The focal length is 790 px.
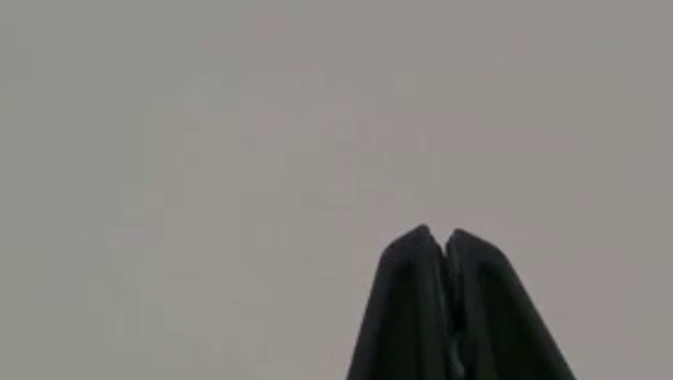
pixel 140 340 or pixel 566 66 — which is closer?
pixel 140 340

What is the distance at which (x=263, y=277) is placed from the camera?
1.190ft

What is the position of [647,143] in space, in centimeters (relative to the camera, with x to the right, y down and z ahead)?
(16.8, -2.5, 41.8)

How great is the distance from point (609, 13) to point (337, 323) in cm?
30.4

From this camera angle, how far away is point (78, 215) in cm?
40.1

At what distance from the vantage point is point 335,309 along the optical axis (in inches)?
13.64

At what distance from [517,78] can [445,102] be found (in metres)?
0.05

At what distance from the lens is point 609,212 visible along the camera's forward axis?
381 millimetres

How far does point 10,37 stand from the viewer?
1.733ft

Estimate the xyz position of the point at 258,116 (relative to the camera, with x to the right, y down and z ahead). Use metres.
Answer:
(-0.044, -0.040, 0.452)

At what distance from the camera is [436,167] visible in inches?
16.24

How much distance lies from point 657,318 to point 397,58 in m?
0.23

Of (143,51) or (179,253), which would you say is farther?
(143,51)

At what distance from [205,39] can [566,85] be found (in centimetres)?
22.4

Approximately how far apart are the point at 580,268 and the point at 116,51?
315mm

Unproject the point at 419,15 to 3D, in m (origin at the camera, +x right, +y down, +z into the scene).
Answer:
(0.054, -0.112, 0.523)

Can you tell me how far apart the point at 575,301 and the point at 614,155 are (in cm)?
10.8

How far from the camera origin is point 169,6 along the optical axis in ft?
1.79

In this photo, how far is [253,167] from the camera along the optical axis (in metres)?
0.42

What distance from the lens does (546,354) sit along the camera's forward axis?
0.08 m
